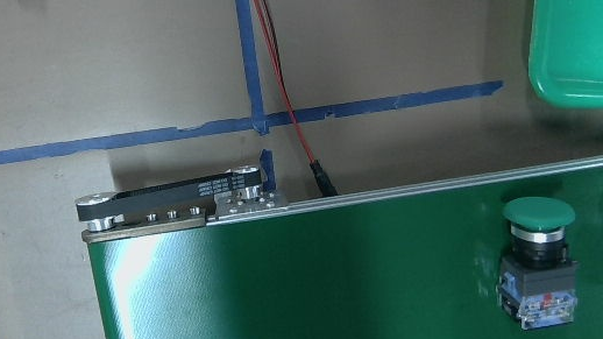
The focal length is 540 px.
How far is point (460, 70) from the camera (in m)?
0.40
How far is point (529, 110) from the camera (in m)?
0.41
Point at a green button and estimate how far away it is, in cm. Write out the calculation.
Pixel: (534, 213)
Edges: (504, 214), (574, 214)
Size in the image = 574 - 504 = 70 px
Actual size ~ 4.1 cm
Distance from the camera = focal length * actual size / size in the image = 540 * 4.1 / 70 = 31.6 cm
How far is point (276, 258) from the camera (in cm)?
34.5
